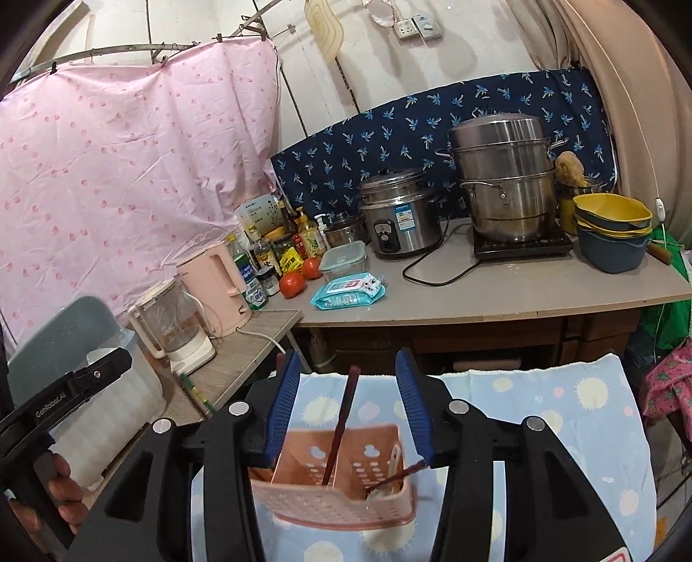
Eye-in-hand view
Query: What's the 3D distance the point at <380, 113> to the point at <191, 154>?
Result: 741 millimeters
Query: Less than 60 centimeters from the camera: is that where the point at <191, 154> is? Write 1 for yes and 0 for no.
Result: 0
